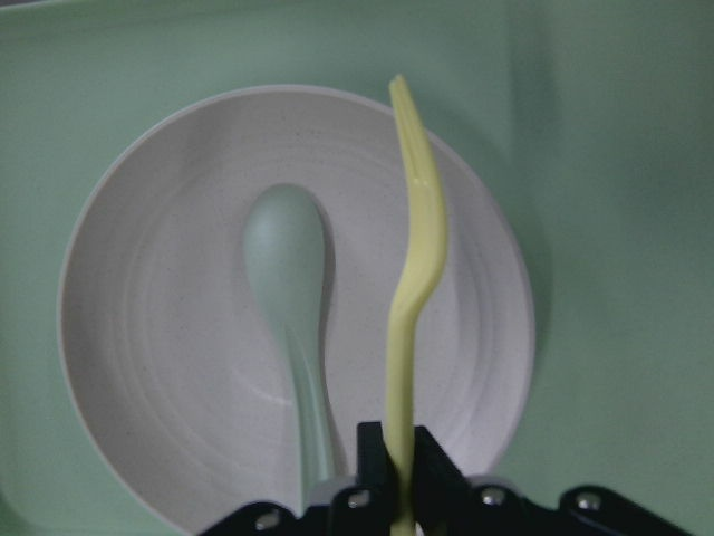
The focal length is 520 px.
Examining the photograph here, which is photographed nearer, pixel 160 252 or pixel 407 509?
pixel 407 509

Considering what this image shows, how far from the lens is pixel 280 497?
0.778 feet

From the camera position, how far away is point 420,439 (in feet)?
0.470

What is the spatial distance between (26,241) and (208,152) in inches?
4.23

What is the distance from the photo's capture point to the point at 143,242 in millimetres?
232

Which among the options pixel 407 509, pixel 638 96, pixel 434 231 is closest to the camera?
pixel 407 509

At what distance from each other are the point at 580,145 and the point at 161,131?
17.1 centimetres

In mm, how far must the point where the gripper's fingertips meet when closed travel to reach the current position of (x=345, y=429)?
76

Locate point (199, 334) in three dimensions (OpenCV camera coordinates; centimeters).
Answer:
(-7.4, 3.0, 24.0)

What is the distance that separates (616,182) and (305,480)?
18.4 cm

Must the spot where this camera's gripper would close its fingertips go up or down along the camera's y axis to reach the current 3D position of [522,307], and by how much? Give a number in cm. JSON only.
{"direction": "up", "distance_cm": 4.3}

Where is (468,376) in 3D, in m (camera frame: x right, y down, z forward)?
(0.047, 0.046, 0.221)

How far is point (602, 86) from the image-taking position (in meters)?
0.209

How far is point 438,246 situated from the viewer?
0.543ft

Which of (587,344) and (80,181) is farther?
(80,181)

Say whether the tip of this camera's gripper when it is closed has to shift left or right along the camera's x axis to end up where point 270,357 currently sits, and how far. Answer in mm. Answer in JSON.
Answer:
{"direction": "left", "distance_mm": 53}

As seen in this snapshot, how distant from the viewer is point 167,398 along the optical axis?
0.798 feet

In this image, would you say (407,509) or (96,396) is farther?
(96,396)

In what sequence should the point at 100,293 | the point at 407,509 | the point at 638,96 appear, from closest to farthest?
the point at 407,509, the point at 638,96, the point at 100,293

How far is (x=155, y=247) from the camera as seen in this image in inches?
9.20

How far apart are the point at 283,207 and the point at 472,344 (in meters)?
0.098

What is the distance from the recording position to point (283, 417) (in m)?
0.239

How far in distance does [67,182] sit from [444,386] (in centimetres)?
19.9

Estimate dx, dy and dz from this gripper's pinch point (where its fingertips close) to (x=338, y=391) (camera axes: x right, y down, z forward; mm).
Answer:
(-21, -4, 70)

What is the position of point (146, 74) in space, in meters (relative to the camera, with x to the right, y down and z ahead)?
(-0.096, -0.088, 0.234)

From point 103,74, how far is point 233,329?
0.131 m

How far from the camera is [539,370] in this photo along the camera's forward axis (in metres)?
0.225
